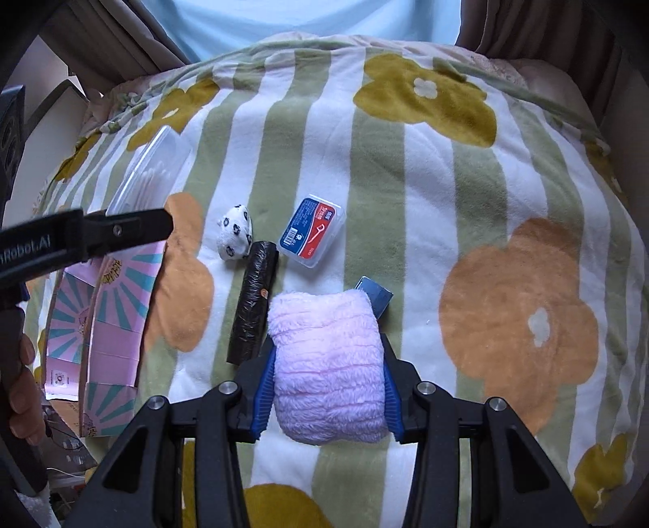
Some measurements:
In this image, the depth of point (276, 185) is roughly 32.5 cm.
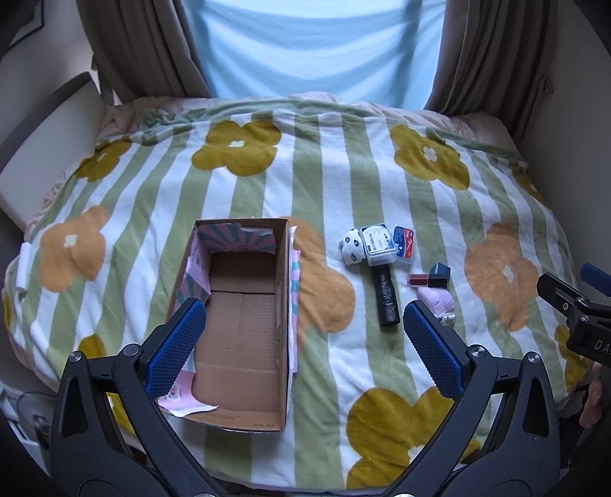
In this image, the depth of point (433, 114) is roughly 73.7 cm.
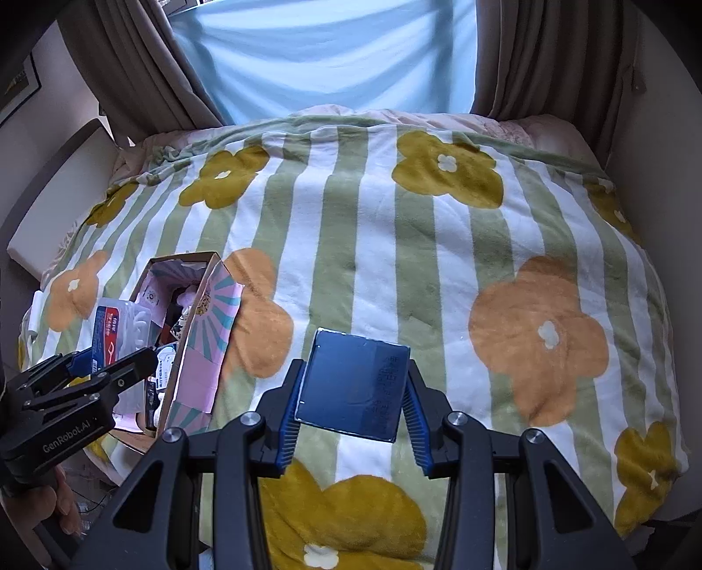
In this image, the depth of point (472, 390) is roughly 33.6 cm.
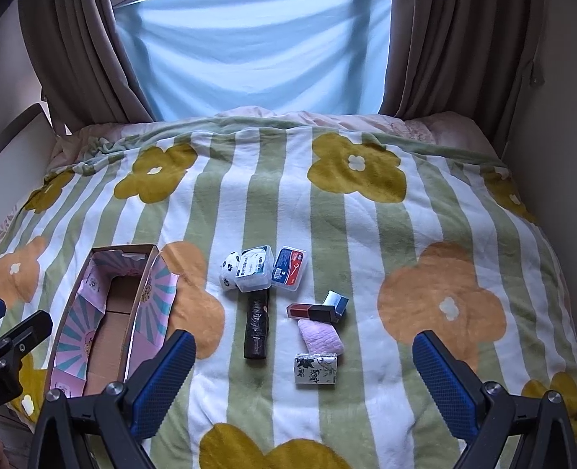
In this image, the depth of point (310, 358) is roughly 33.7 cm.
